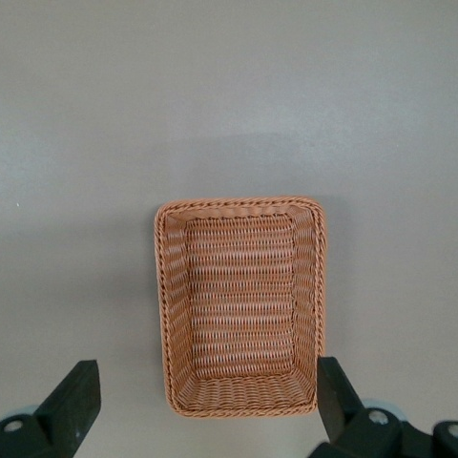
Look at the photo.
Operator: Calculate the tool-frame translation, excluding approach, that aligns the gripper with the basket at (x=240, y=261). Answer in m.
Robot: Move the gripper 0.03 metres right and 0.04 metres down.
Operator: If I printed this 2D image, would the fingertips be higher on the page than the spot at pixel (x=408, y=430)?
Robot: Yes.
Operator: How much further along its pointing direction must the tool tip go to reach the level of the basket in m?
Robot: Around 0.42 metres to go.
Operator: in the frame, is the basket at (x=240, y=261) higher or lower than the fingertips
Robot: The basket at (x=240, y=261) is higher in the frame.
